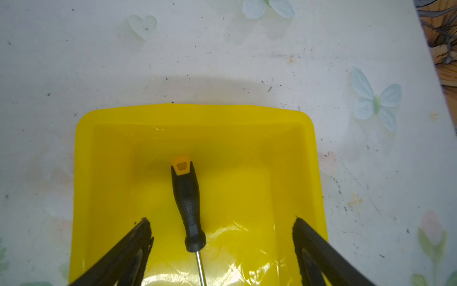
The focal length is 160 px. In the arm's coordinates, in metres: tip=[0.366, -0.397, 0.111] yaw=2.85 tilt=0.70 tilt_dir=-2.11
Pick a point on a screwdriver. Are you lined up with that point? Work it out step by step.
Screwdriver: pixel (186, 192)
Spot straight below the gripper: (206, 204)
Offset right in the image ≈ -0.022 m
Offset up in the image ≈ 0.014 m
Image right, in the arm's axes = (cos(yaw), sin(yaw)) = (cos(2.85), sin(2.85)) = (-0.958, 0.287)
Image up, in the arm's axes = (-sin(yaw), cos(yaw)) = (-0.287, -0.958)
Move = offset right * image right + offset up * image up = -0.022 * (-0.958, 0.287) + 0.014 * (-0.287, -0.958) = (0.017, -0.020) m
Target = tip + move = (0.366, -0.397) + (0.017, -0.020) = (0.383, -0.417) m
Distance to move = sqrt(0.017^2 + (-0.020)^2) = 0.026 m
Lined up (within 0.02 m)? 0.026 >= 0.02, so no
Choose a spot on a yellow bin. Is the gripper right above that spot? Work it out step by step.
Yellow bin: pixel (250, 147)
Spot straight below the gripper: (206, 204)
Offset right in the image ≈ 0.053 m
Offset up in the image ≈ 0.061 m
Image right, in the arm's axes = (cos(yaw), sin(yaw)) = (cos(2.85), sin(2.85)) = (-0.958, 0.287)
Image up, in the arm's axes = (-sin(yaw), cos(yaw)) = (-0.287, -0.958)
Move = offset right * image right + offset up * image up = 0.053 * (-0.958, 0.287) + 0.061 * (-0.287, -0.958) = (-0.068, -0.043) m
Target = tip + move = (0.366, -0.397) + (-0.068, -0.043) = (0.298, -0.440) m
Distance to move = sqrt((-0.068)^2 + (-0.043)^2) = 0.080 m
Lined up (within 0.02 m)? 0.080 >= 0.02, so no
